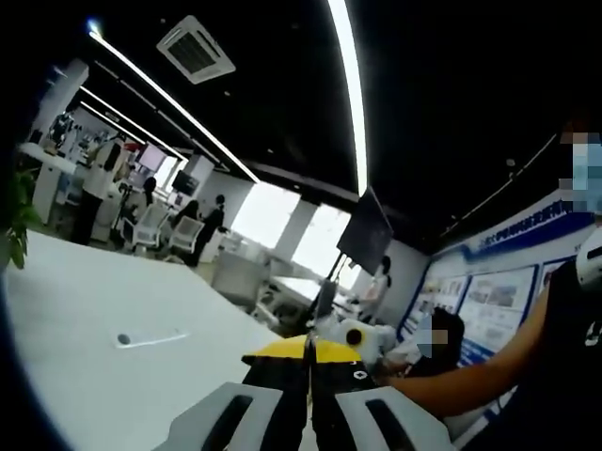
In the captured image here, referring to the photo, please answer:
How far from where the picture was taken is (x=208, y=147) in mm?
4640

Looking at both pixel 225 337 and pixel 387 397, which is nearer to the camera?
pixel 387 397

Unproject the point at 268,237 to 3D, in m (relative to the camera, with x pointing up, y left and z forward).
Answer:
(0.222, 1.149, 5.289)

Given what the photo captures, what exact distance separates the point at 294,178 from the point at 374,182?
199.6 centimetres

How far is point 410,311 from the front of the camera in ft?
12.38

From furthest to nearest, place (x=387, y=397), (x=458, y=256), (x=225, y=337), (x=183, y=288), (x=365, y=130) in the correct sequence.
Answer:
(x=458, y=256) → (x=365, y=130) → (x=183, y=288) → (x=225, y=337) → (x=387, y=397)

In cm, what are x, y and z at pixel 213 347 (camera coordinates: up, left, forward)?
(-34.2, 32.7, 55.0)

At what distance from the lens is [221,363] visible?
490 millimetres

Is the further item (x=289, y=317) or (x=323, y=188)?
(x=323, y=188)

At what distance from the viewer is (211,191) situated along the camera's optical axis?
18.501 ft

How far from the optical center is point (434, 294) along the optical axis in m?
3.01

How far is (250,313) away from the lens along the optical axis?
1.59 meters

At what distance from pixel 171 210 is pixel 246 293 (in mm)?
2484

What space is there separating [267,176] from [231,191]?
4.092 ft

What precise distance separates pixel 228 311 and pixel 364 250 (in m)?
0.79

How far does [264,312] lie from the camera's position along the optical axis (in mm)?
1516

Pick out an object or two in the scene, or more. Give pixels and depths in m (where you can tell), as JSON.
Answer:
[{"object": "strip", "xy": [151, 338], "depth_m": 0.386}, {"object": "table", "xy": [85, 318]}]

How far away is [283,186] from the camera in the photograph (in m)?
5.44
